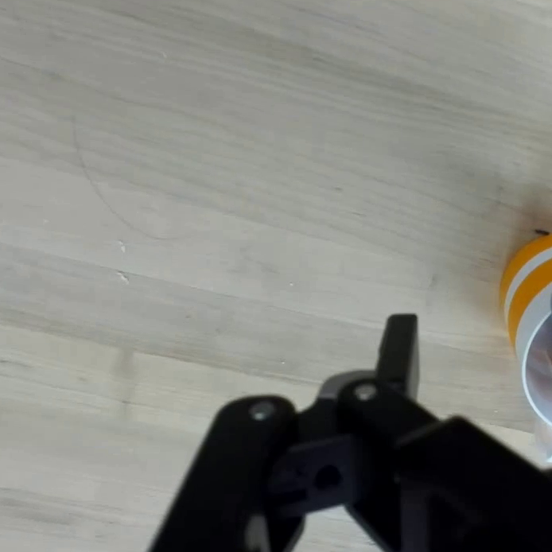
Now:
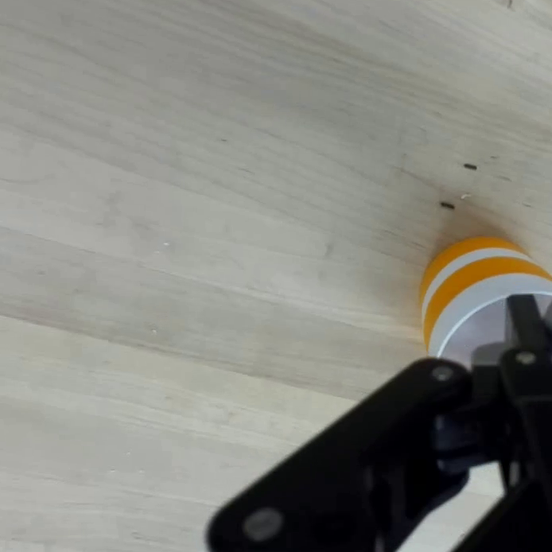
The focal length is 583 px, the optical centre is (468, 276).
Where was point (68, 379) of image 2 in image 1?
[212, 409]
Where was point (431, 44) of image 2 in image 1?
[521, 85]
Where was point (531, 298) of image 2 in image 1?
moved
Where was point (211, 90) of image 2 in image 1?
[326, 145]
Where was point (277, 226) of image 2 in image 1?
[387, 262]
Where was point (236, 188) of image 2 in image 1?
[350, 231]
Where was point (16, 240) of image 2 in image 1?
[167, 290]
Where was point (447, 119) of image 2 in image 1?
[538, 152]
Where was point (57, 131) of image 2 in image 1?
[198, 193]
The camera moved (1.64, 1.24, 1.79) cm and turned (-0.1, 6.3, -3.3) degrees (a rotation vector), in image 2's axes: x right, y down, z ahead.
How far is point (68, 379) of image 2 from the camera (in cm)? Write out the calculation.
Match in image 1: (212, 409)
Lens distortion: small
Without the rotation = (212, 409) rotated by (0.1, -6.3, 3.3) degrees = (124, 398)
Parallax in x = 124 - 68 = 56 px
Pixels from centre = 124 - 468 = -344 px
Depth = (focal length * move right - pixels from centre * move ahead) / parallax = (583 * 1.64 - (-344) * 1.79) / 56 = (956.12 - (-615.76)) / 56 = 1571.88 / 56 = 28.1 cm
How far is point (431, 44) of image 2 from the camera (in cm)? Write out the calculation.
Match in image 1: (521, 85)
Lens distortion: small
Without the rotation = (521, 85) rotated by (0.1, -6.3, 3.3) degrees = (468, 86)
Parallax in y = 86 - 44 = 42 px
Pixels from centre = 86 - 276 = -190 px
Depth = (focal length * move down - pixels from centre * move ahead) / parallax = (583 * 1.24 - (-190) * 1.79) / 42 = (722.92 - (-340.1)) / 42 = 1063.02 / 42 = 25.3 cm
